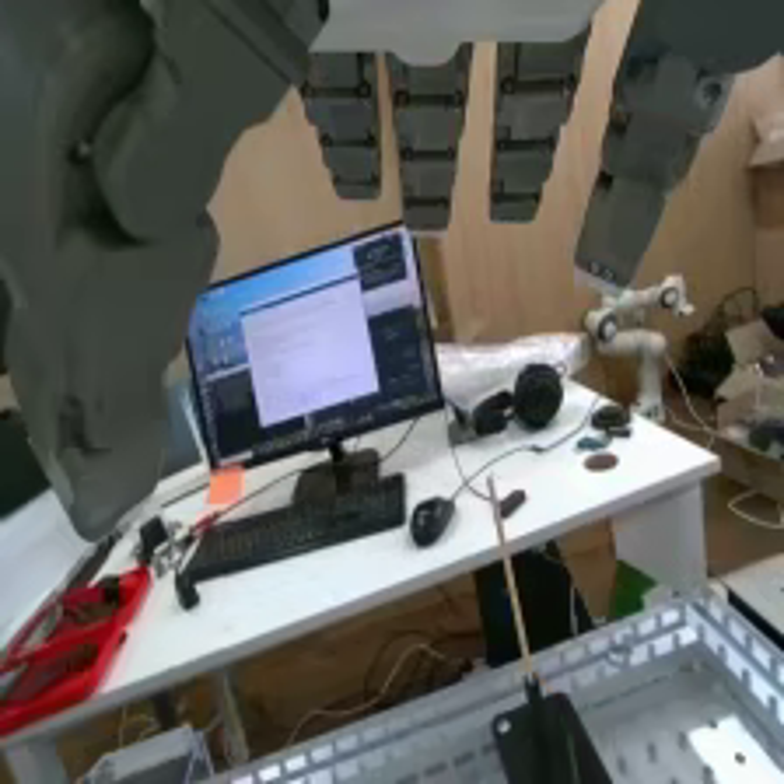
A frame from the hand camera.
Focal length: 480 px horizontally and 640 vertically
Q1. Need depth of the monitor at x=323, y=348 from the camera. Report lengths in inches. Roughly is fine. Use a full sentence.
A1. The depth of the monitor at x=323, y=348 is 42 in.

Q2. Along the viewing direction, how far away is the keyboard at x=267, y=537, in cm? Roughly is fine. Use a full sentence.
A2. In this image, the depth of the keyboard at x=267, y=537 is roughly 95 cm.

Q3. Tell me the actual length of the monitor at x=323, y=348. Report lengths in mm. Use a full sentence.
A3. The estimated length of the monitor at x=323, y=348 is 538 mm.

